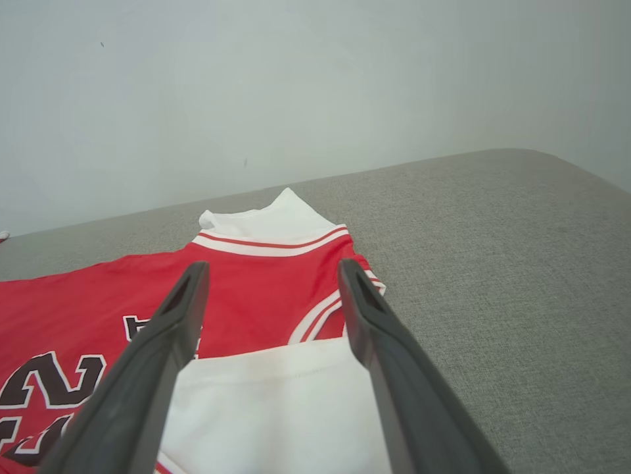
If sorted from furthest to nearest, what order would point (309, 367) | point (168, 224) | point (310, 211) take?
point (168, 224)
point (310, 211)
point (309, 367)

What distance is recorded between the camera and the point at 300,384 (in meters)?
0.19

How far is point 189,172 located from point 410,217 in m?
0.44

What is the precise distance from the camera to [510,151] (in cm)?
47.4

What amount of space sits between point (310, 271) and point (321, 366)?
8.5cm

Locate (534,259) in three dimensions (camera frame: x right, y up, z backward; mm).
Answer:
(167, -17, -260)

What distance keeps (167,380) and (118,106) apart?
1.995 feet

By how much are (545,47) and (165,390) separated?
689 millimetres

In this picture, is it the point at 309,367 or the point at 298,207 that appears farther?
the point at 298,207

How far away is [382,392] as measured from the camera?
7.1 cm

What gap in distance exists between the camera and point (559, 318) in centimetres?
21.5

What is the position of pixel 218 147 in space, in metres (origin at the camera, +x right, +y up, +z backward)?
(-0.177, 0.164, -0.576)

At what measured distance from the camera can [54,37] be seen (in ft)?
1.53

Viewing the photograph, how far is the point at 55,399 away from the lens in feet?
0.66

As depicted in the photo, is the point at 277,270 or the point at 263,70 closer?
the point at 277,270

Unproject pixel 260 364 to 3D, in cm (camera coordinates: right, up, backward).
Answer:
(-3.4, -7.9, -20.0)

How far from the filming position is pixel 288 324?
226mm

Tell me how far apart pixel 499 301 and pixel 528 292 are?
2.2 centimetres

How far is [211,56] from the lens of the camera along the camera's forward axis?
50.0 cm

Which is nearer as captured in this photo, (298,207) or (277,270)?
(277,270)

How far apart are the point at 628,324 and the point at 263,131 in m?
0.52

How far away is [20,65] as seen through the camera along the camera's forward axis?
1.572 feet

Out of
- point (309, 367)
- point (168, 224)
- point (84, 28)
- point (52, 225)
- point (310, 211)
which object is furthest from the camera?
point (52, 225)
